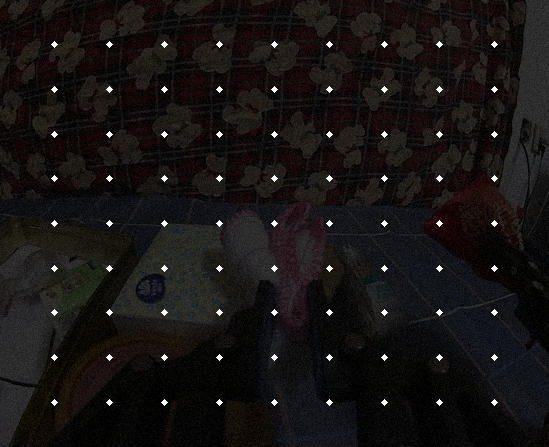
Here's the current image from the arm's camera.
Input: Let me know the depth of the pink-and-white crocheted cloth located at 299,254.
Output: It's about 137 mm away.
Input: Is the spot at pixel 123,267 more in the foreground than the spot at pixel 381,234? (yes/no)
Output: Yes.
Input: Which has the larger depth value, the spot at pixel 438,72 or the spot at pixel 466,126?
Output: I'd go with the spot at pixel 466,126.
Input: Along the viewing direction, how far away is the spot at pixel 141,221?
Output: Looks like 359 mm.
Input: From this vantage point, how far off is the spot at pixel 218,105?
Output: Roughly 378 mm.
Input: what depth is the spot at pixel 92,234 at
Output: Roughly 228 mm.
